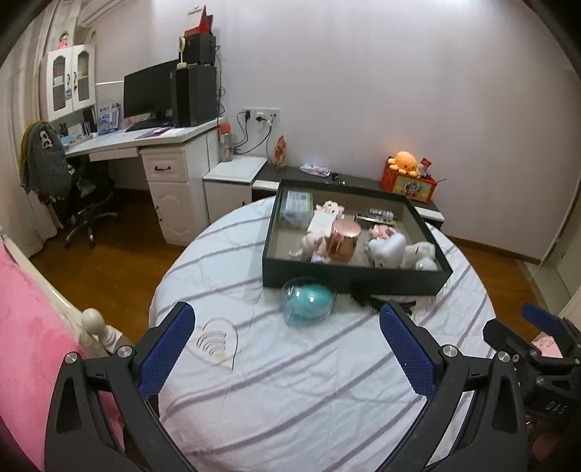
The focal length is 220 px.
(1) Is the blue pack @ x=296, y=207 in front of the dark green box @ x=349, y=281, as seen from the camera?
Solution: No.
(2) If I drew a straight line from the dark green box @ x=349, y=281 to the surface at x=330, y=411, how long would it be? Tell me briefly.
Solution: Somewhere around 165 millimeters.
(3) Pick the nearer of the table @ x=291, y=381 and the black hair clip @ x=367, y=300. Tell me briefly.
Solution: The closer one is the table.
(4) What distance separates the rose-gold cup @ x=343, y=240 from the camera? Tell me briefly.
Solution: 328 millimeters, roughly.
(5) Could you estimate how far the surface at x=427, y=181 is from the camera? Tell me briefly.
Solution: Roughly 1154 millimeters from the viewpoint.
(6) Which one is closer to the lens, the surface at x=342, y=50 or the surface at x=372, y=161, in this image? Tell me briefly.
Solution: The surface at x=342, y=50 is nearer.
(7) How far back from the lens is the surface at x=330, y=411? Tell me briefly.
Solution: About 173 millimeters from the camera.
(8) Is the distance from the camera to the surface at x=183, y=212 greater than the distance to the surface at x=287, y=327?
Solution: Yes.
